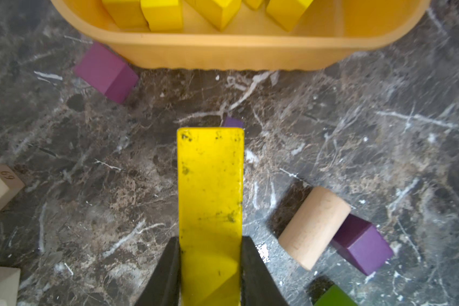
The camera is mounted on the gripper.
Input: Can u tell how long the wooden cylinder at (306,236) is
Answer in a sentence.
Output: The longest side of the wooden cylinder at (306,236) is approximately 6 centimeters.
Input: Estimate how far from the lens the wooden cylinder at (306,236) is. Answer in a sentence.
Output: From where the picture was taken, the wooden cylinder at (306,236) is about 15 centimeters away.
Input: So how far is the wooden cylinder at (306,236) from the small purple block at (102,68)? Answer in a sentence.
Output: The estimated distance from the small purple block at (102,68) to the wooden cylinder at (306,236) is 20 centimeters.
